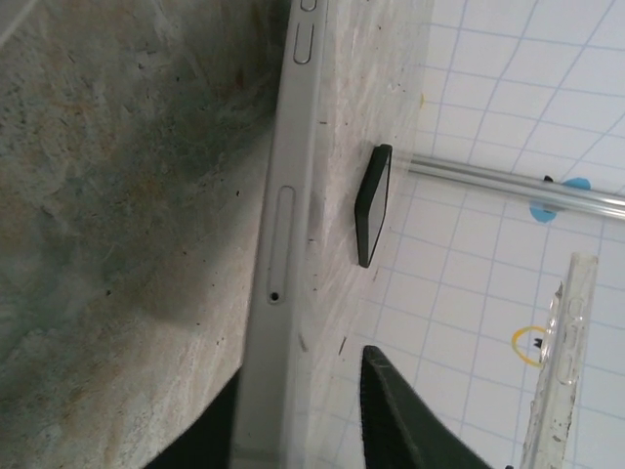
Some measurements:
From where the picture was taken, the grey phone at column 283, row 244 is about 0.073 metres away.
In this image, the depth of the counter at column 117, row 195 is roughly 0.077 metres.
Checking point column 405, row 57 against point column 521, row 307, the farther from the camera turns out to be point column 521, row 307.
